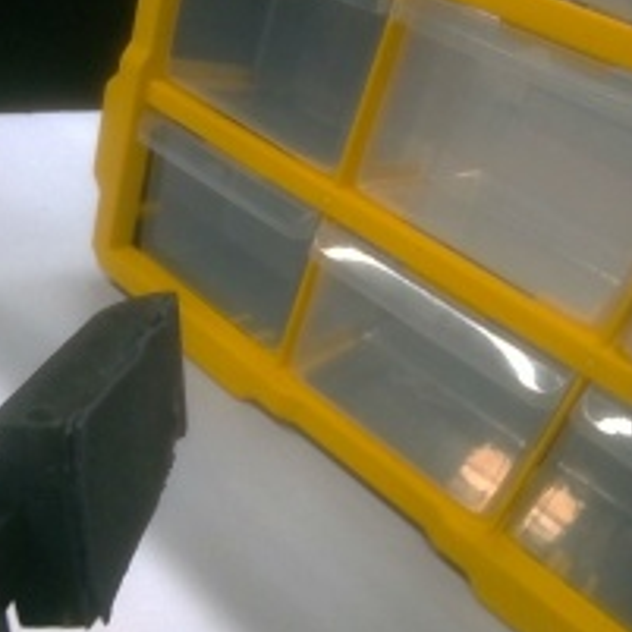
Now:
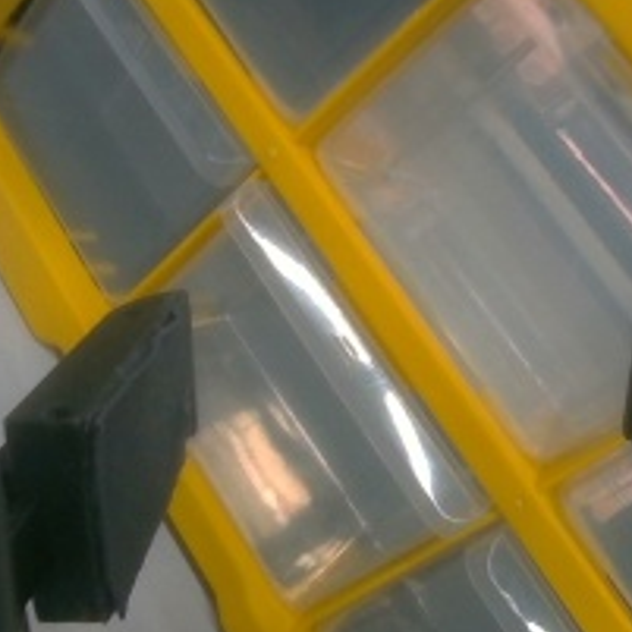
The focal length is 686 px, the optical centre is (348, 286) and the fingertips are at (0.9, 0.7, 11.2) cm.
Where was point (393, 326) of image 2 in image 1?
[462, 284]
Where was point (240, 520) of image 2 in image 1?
[425, 473]
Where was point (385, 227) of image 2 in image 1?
[426, 216]
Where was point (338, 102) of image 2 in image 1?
[354, 145]
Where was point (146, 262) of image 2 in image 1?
[285, 316]
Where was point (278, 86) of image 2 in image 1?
[316, 155]
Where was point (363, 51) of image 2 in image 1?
[356, 105]
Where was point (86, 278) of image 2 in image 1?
[253, 344]
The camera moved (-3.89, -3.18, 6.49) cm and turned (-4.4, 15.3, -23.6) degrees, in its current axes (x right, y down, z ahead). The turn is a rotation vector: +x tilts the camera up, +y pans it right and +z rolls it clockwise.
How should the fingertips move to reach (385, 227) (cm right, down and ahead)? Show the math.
Same point in image 1: (426, 216)
Lens distortion: small
With the camera's turn undone = (426, 216) rotated by (4.4, -15.3, 23.6) degrees = (279, 163)
Parallax in x = 279 − 385 = -106 px
Pixels from centre = 279 − 348 = -69 px
Depth = (focal length × move right − pixels from centre × move ahead) / parallax = (686 × (-3.89) − (-69) × 6.49) / (-106) = (-2668.54 − (-447.81)) / (-106) = -2220.73 / (-106) = 21.0 cm
Right of the camera = (x − centre x) × depth / focal length = (385 − 348) × 21.0 / 686 = 1.1 cm
Down from the camera = (y − centre y) × depth / focal length = (227 − 286) × 21.0 / 686 = -1.8 cm
Offset = (right, down, depth) − fingertips = (1.1, -1.8, 21.0) − (0.9, 0.7, 11.2) = (0.2, -2.5, 9.8) cm
Between the fingers? no
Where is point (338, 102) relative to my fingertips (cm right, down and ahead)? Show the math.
Same point in image 1: (354, 145)
Lens distortion: small
With the camera's turn undone = (354, 145) rotated by (4.4, -15.3, 23.6) degrees = (241, 63)
Parallax in x = 241 − 338 = -97 px
Pixels from centre = 241 − 348 = -107 px
Depth = (focal length × move right − pixels from centre × move ahead) / parallax = (686 × (-3.89) − (-107) × 6.49) / (-97) = (-2668.54 − (-694.43)) / (-97) = -1974.11 / (-97) = 20.4 cm
Right of the camera = (x − centre x) × depth / focal length = (338 − 348) × 20.4 / 686 = -0.3 cm
Down from the camera = (y − centre y) × depth / focal length = (102 − 286) × 20.4 / 686 = -5.5 cm
Offset = (right, down, depth) − fingertips = (-0.3, -5.5, 20.4) − (0.9, 0.7, 11.2) = (-1.2, -6.2, 9.2) cm
Between the fingers? no
